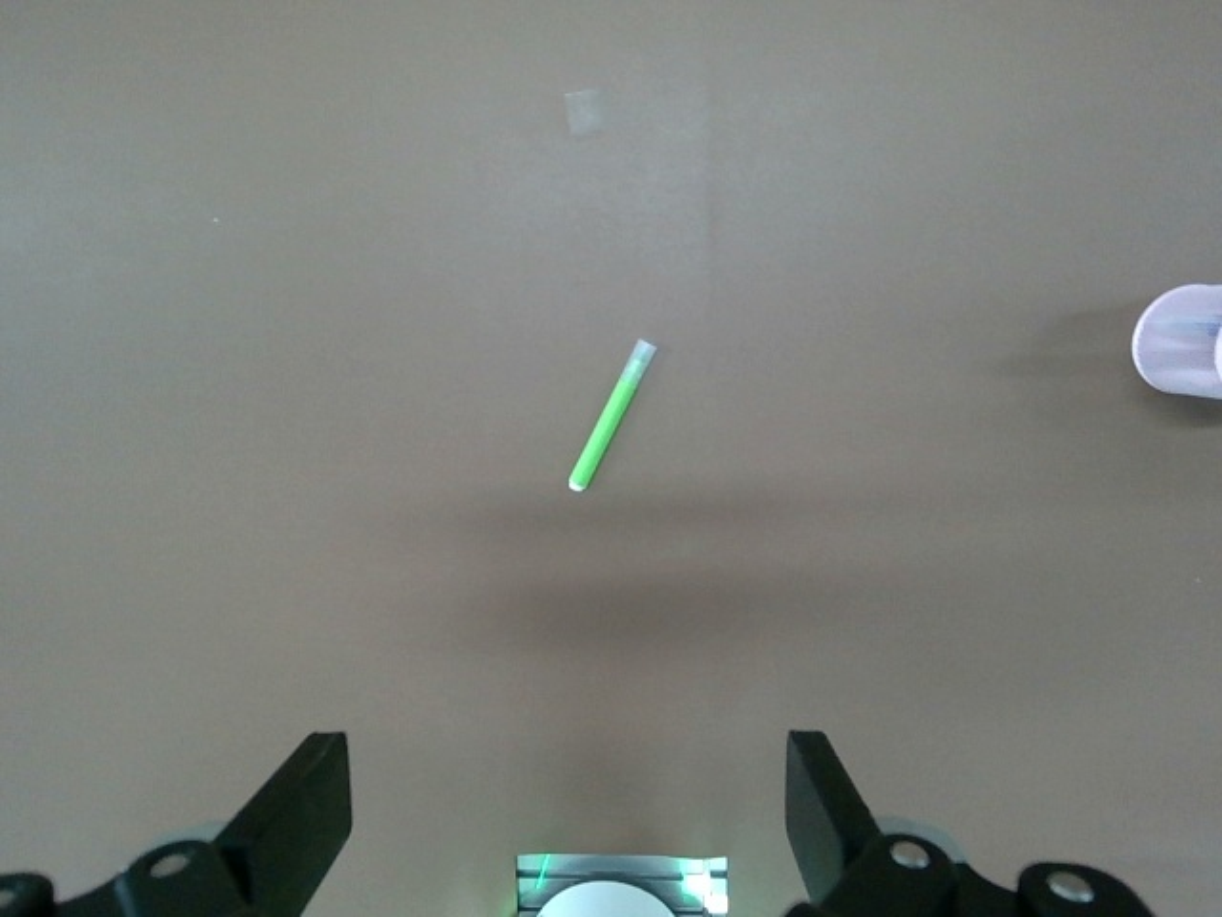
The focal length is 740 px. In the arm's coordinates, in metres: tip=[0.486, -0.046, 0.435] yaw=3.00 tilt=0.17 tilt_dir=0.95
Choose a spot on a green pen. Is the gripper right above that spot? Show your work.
Green pen: pixel (611, 415)
Spot straight below the gripper: (646, 413)
Gap right in the picture: about -0.027 m
Gap up in the picture: about 0.000 m
Picture right, in the arm's axes = (cos(yaw), sin(yaw)) = (cos(3.00), sin(3.00)) = (-0.990, 0.141)
Picture up, in the arm's axes = (-sin(yaw), cos(yaw)) = (-0.141, -0.990)
Move = gap right * picture right + gap up * picture up = -0.027 * (-0.990, 0.141) + 0.000 * (-0.141, -0.990) = (0.027, -0.004) m
Target = tip + move = (0.486, -0.046) + (0.027, -0.004) = (0.513, -0.050) m
Length of the move = sqrt(0.027^2 + (-0.004)^2) = 0.027 m
Lined up (within 0.02 m)? 0.027 >= 0.02, so no
